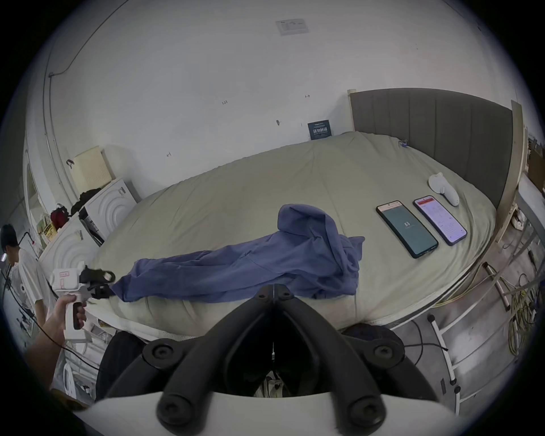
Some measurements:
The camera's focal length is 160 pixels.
Is pixel (x=162, y=239) further away from the camera than pixel (x=190, y=98)? No
Looking at this photo, what's the depth of pixel (x=323, y=338)? Reply in plain English. Looks like 0.053m.
Pixel (x=305, y=169) is how far from the camera? Reply in plain English. Roughly 0.622m.
Depth estimate for pixel (x=271, y=119), please. Reply in plain English. The depth is 1.083m.
Distance, pixel (x=323, y=338) to pixel (x=305, y=169)? Reply in plain English. The distance is about 0.629m.
Based on this photo, what's the distance between pixel (x=162, y=239) and pixel (x=203, y=168)? Reply in plain English. Looks like 0.941m.
Measure the straight-line distance from pixel (x=209, y=204) to pixel (x=190, y=98). Reply in plain English. It's about 1.019m.
Estimate the camera's range to pixel (x=203, y=168). Reply in plain English. It's roughly 1.275m from the lens.
